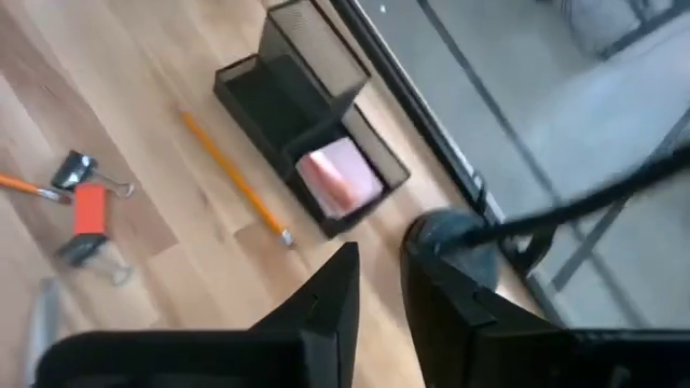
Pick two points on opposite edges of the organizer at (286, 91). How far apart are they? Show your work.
Real size ≈ 21.4 cm
Opposite edges: (260, 42), (383, 199)
Apparent size = sqrt((383 - 260)^2 + (199 - 42)^2) = 199 px
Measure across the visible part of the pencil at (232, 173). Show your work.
Real size ≈ 17.9 cm
Opposite edges: (180, 109), (291, 244)
Apparent size = sqrt((291 - 180)^2 + (244 - 109)^2) = 175 px
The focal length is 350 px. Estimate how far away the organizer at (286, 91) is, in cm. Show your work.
Distance from the camera = focal length * real size / apparent size = 350 * 21.4 / 199 = 37.6 cm
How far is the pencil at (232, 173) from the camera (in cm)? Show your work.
Distance from the camera = focal length * real size / apparent size = 350 * 17.9 / 175 = 35.8 cm
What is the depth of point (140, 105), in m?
0.341
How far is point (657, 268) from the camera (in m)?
2.181
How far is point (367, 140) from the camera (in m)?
0.401
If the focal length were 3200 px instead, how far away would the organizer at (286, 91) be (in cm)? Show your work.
Distance from the camera = focal length * real size / apparent size = 3200 * 21.4 / 199 = 344.1 cm
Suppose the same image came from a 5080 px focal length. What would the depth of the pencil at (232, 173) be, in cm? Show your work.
Distance from the camera = focal length * real size / apparent size = 5080 * 17.9 / 175 = 519.6 cm
